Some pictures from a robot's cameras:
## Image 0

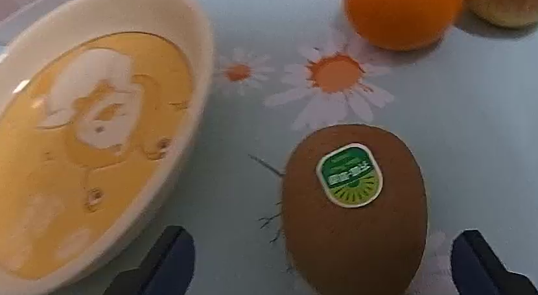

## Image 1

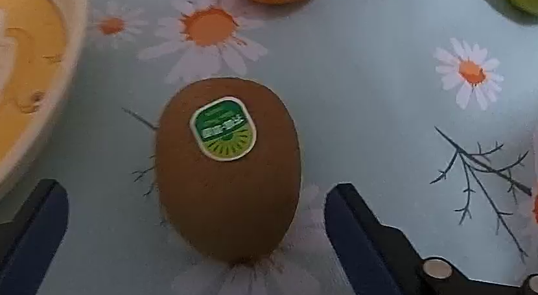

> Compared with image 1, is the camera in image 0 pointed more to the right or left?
left
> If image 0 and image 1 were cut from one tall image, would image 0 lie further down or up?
up
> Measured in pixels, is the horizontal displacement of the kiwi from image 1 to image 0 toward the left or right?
right
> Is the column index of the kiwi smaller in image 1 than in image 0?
yes
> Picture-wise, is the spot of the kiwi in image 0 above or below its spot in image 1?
below
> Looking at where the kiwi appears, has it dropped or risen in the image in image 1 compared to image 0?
risen
